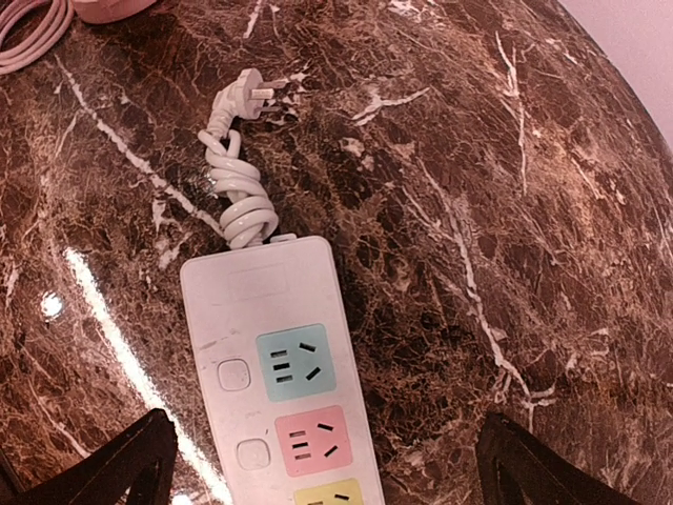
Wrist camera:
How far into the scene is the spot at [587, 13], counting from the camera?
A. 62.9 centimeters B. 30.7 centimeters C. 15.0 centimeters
B

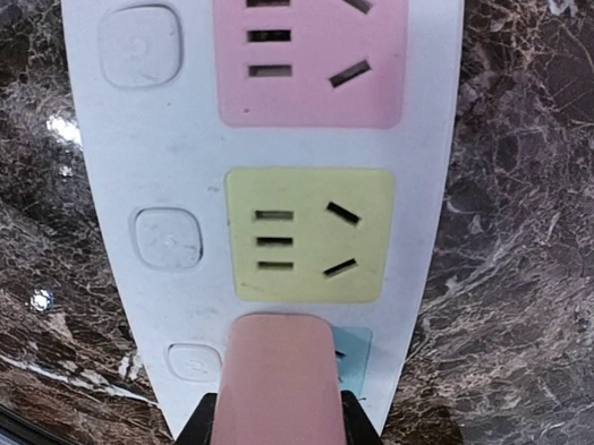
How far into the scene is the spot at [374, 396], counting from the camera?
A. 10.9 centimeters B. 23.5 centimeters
A

